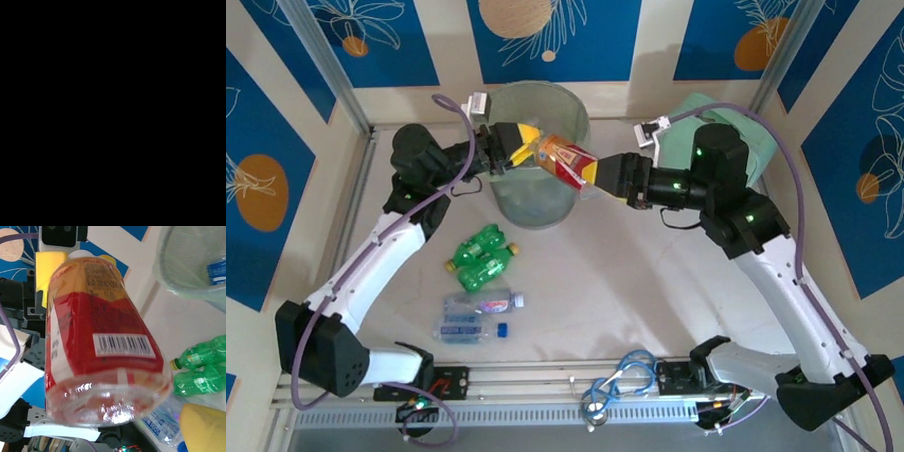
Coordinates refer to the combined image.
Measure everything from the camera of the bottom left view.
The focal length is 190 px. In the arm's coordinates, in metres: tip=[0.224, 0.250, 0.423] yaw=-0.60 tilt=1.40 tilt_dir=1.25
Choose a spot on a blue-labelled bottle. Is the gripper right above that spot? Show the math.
Blue-labelled bottle: at (224, 270)
Going straight down, the gripper lands at: (87, 411)
Gap right in the picture ~ 0.081 m
Gap up in the picture ~ 0.268 m
Picture right, in the arm's axes = (cos(yaw), sin(yaw)) = (cos(-0.60), sin(-0.60)) = (0.825, -0.565)
Picture up, in the arm's axes = (-sin(yaw), cos(yaw)) = (0.565, 0.825)
Move = gap right * picture right + gap up * picture up = 0.081 * (0.825, -0.565) + 0.268 * (0.565, 0.825) = (0.218, 0.175) m
Target = tip + move = (0.224, 0.250) + (0.218, 0.175) = (0.442, 0.425) m
Length of the move = sqrt(0.218**2 + 0.175**2) = 0.280 m
Lined up (within 0.02 m)? 0.280 >= 0.02, so no
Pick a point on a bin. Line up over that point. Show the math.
Bin: at (193, 255)
Going straight down, the gripper lands at: (87, 411)
Gap right in the picture ~ 0.066 m
Gap up in the picture ~ 0.316 m
Picture right, in the arm's axes = (cos(yaw), sin(yaw)) = (cos(-0.60), sin(-0.60)) = (0.825, -0.565)
Picture up, in the arm's axes = (-sin(yaw), cos(yaw)) = (0.565, 0.825)
Move = gap right * picture right + gap up * picture up = 0.066 * (0.825, -0.565) + 0.316 * (0.565, 0.825) = (0.233, 0.223) m
Target = tip + move = (0.224, 0.250) + (0.233, 0.223) = (0.457, 0.473) m
Length of the move = sqrt(0.233**2 + 0.223**2) = 0.323 m
Lined up to begin with (within 0.02 m)? 0.323 >= 0.02, so no
